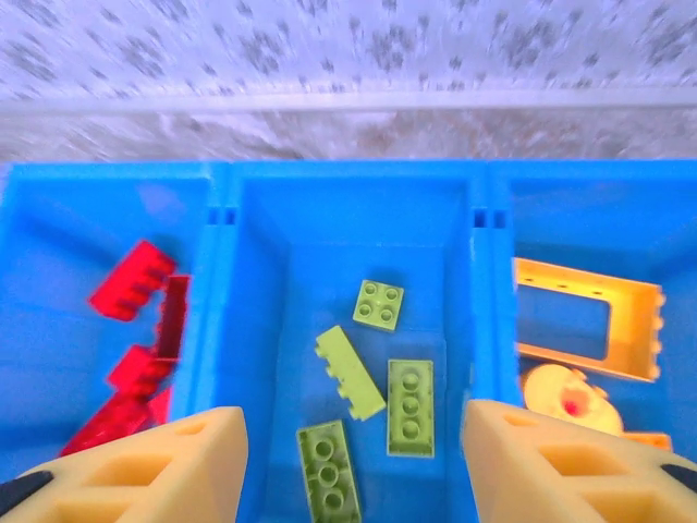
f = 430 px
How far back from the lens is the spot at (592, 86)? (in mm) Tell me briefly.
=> The camera is separated from the spot at (592, 86) by 382 millimetres.
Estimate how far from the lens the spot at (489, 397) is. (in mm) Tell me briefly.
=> The spot at (489, 397) is at a depth of 201 millimetres.
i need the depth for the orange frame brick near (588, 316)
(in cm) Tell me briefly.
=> The z-distance from the camera to the orange frame brick near (588, 316) is 31.0 centimetres.
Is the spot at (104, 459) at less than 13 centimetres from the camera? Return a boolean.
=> True
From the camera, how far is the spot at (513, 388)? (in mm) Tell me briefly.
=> The spot at (513, 388) lies at roughly 201 millimetres from the camera.
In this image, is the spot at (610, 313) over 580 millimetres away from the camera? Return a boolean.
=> False
